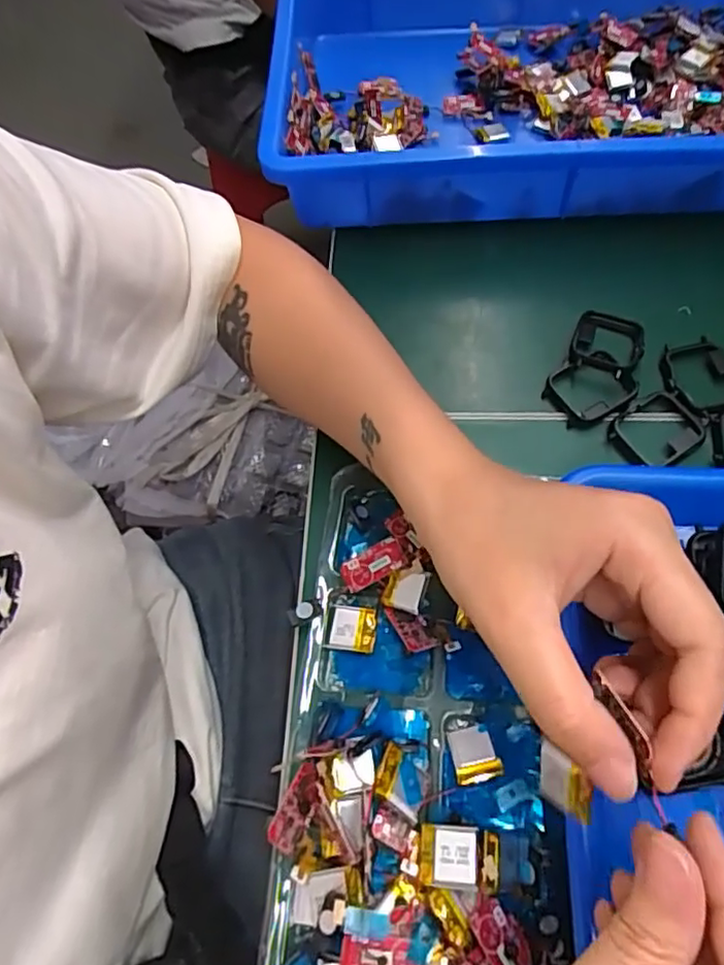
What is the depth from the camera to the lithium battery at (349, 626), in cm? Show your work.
Opposite edges: (328, 629), (376, 629)
True size parallel to the image plane ≈ 2.2 cm
Size in pixels = 376 - 328 = 48 px
Focal length ≈ 620 px
Depth = focal length × true size / size in pixels = 620 × 2.2 / 48 = 28.4 cm
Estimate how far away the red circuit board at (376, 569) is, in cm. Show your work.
Opposite edges: (343, 583), (403, 548)
True size parallel to the image plane ≈ 3.2 cm
Size in pixels = √((403 - 343)² + (583 - 548)²) = 69 px
Depth = focal length × true size / size in pixels = 620 × 3.2 / 69 = 28.8 cm
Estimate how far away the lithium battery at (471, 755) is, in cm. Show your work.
Opposite edges: (467, 726), (481, 782)
True size parallel to the image plane ≈ 2.3 cm
Size in pixels = √((481 - 467)² + (782 - 726)²) = 58 px
Depth = focal length × true size / size in pixels = 620 × 2.3 / 58 = 24.6 cm
